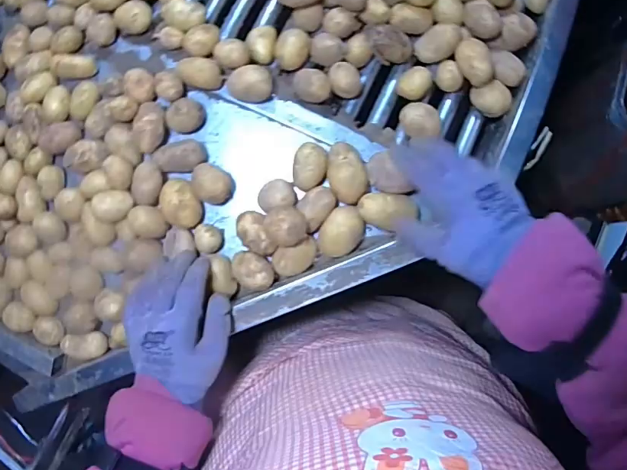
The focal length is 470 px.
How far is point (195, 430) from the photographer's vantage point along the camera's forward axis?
1.188ft

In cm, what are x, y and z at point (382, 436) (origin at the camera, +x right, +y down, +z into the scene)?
(4.3, 11.6, 25.6)

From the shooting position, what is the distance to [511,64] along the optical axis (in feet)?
1.47

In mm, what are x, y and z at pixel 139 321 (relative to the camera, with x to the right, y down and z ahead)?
(-161, 78, 410)

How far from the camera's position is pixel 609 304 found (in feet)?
0.94

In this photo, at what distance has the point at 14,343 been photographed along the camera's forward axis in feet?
1.47

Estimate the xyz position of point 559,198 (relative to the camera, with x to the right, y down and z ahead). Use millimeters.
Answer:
(614, -111, 1057)

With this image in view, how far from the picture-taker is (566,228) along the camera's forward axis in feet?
1.03

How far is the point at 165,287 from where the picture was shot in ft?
1.35

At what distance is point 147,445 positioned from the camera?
33.7 centimetres

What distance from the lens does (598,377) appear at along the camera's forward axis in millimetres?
283

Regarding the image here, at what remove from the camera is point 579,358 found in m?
0.29
